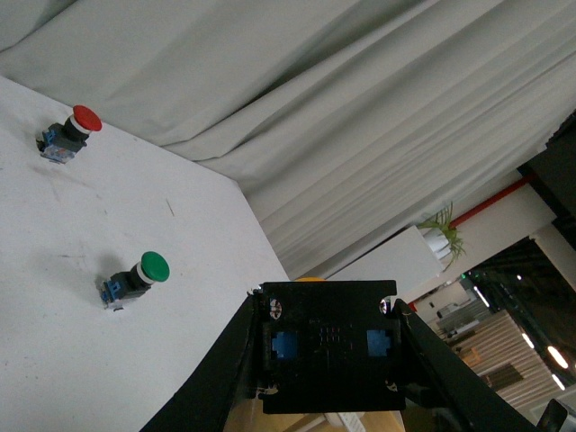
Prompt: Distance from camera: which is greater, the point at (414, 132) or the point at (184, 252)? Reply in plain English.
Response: That's the point at (414, 132).

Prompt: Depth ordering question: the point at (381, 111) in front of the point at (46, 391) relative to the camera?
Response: no

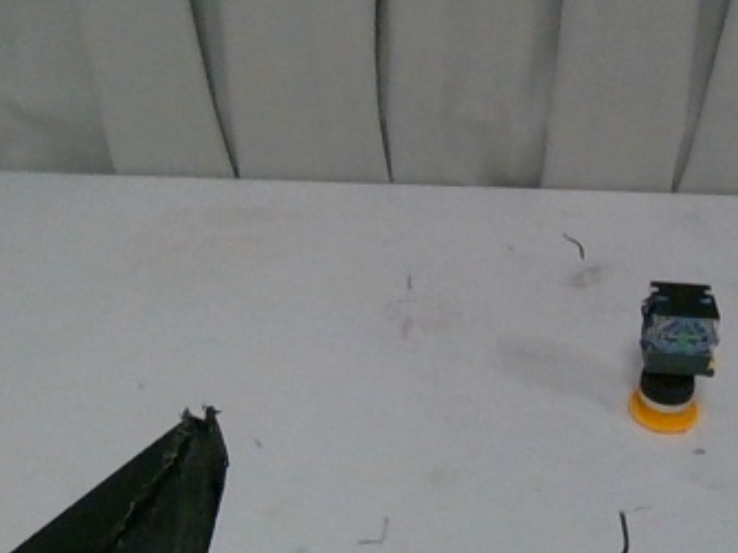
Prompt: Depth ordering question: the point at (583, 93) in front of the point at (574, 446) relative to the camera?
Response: no

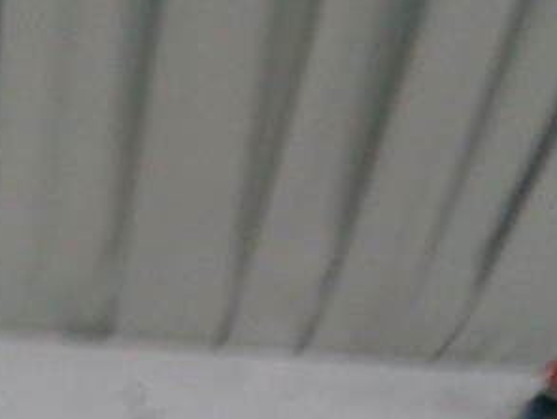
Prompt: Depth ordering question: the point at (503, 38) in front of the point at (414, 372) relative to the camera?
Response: yes

